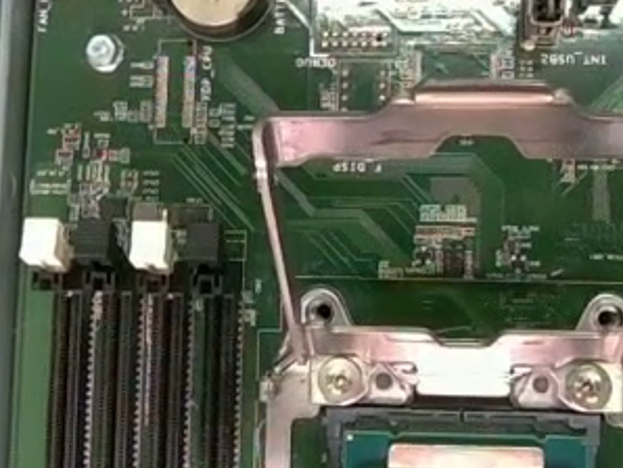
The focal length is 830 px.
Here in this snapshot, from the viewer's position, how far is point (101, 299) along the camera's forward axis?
6.56 inches

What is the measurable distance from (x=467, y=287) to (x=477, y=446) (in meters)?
0.030

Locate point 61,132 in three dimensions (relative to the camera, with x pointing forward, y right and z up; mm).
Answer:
(176, -52, 21)

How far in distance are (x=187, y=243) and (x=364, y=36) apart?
0.180 ft

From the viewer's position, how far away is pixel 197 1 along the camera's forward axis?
167 mm

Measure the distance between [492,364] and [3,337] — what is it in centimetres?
9.7

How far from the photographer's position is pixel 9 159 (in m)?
0.173

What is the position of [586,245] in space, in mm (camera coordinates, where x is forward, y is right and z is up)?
(158, 54, -2)

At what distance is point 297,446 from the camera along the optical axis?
16.3 centimetres

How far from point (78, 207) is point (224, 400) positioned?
50mm

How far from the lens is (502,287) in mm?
160

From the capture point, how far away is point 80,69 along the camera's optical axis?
17.6cm

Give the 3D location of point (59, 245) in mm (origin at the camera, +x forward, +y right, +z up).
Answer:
(157, -46, -2)

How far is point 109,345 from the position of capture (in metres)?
0.168

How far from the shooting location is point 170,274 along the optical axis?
0.534 feet

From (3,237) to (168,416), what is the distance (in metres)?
0.049

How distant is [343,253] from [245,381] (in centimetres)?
3.2

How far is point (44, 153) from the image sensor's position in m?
0.176
